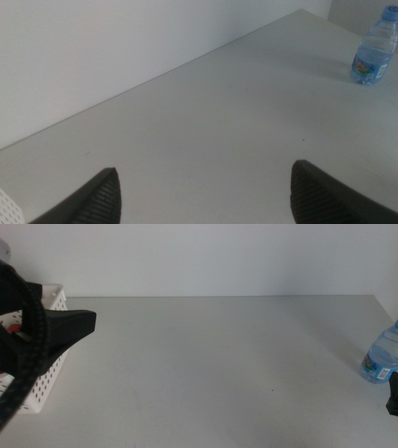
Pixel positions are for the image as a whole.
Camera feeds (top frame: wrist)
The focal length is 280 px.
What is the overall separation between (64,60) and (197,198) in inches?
14.42

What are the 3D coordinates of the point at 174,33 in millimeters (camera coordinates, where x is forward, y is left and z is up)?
(657, 58, 184)

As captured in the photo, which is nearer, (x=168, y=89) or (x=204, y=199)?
(x=204, y=199)

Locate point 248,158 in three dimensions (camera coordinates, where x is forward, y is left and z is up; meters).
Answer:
(0.517, -0.091, -0.086)

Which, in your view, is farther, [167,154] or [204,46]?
[204,46]

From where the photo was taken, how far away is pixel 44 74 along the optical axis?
54.7cm

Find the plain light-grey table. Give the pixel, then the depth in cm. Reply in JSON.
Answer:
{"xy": [205, 112], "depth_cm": 61.1}

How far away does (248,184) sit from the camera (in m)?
0.483

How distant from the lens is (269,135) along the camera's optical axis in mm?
550

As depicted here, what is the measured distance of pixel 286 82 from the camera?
2.128 feet

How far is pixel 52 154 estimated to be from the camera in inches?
22.61

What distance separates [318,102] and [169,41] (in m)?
0.357

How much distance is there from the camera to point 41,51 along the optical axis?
1.701 ft

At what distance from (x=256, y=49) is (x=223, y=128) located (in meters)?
0.288

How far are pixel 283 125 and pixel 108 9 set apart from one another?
409mm

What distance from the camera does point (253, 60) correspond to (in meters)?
0.718

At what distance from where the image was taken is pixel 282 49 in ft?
2.424

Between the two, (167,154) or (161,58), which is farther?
(161,58)
